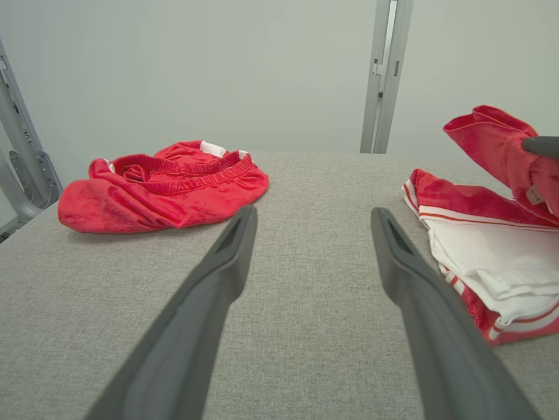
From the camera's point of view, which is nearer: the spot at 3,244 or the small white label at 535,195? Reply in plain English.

For the spot at 3,244 versus the small white label at 535,195, closer to the camera is the small white label at 535,195.

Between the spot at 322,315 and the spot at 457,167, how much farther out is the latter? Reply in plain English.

The range offset of the spot at 457,167 beyond the spot at 322,315 is 8.1 inches.

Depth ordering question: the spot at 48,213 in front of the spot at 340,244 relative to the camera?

no

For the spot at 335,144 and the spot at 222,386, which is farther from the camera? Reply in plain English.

Comparing the spot at 222,386 and the spot at 335,144, the more distant object is the spot at 335,144.

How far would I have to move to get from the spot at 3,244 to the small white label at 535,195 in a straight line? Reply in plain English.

The distance from the spot at 3,244 to the small white label at 535,195 is 21.6 inches.

